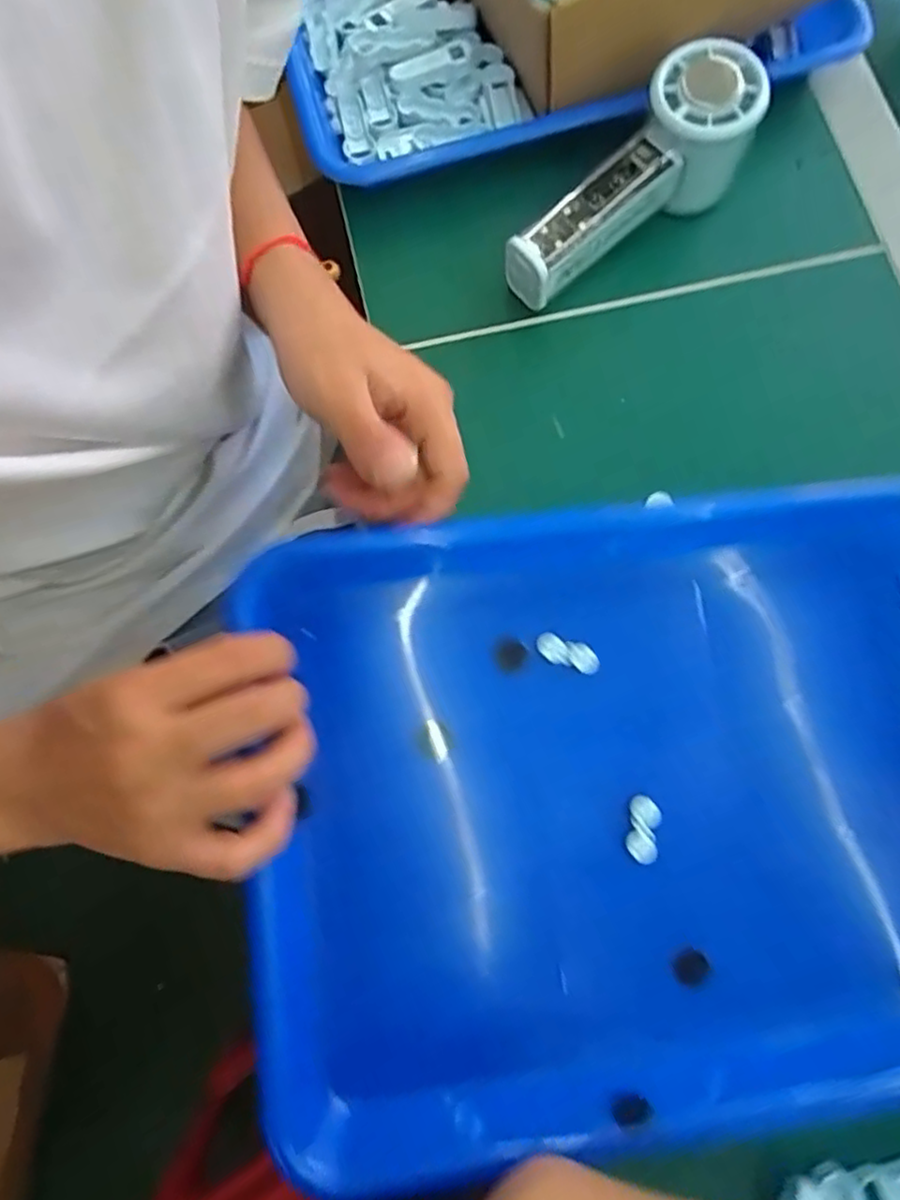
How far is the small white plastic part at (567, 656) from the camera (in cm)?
29.9
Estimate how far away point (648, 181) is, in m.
0.33
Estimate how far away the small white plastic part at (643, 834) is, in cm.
28.5
